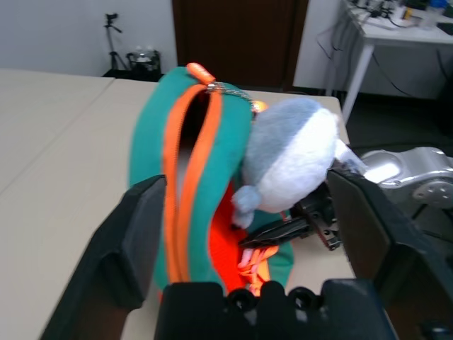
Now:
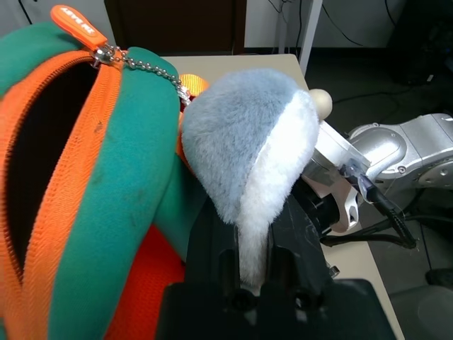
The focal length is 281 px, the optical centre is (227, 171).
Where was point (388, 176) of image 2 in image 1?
[386, 186]
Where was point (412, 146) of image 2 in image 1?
[407, 168]
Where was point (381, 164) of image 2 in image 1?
[383, 179]
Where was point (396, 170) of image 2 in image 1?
[393, 183]
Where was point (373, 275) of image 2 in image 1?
hidden
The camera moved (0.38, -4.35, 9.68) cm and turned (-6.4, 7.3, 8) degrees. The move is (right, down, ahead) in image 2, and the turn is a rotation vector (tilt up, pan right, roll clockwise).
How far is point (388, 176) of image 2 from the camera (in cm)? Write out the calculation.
In image 1: (386, 186)
Lens distortion: small
With the camera's turn undone = (386, 186) rotated by (6.4, -7.3, -8) degrees = (341, 136)
Shift in x = 341 - 388 = -47 px
Pixels from centre = 341 - 227 = 114 px
Depth = (focal length · move right - pixels from centre · move ahead) / shift = (281 · 0.38 - 114 · 9.68) / (-47) = (106.78 - 1103.52) / (-47) = -996.74 / (-47) = 21.2 cm
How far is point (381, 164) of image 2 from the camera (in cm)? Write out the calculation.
In image 1: (383, 179)
Lens distortion: small
With the camera's turn undone = (383, 179) rotated by (6.4, -7.3, -8) degrees = (338, 130)
Shift in x = 338 - 381 = -43 px
Pixels from centre = 338 - 227 = 111 px
Depth = (focal length · move right - pixels from centre · move ahead) / shift = (281 · 0.38 - 111 · 9.68) / (-43) = (106.78 - 1074.48) / (-43) = -967.7 / (-43) = 22.5 cm
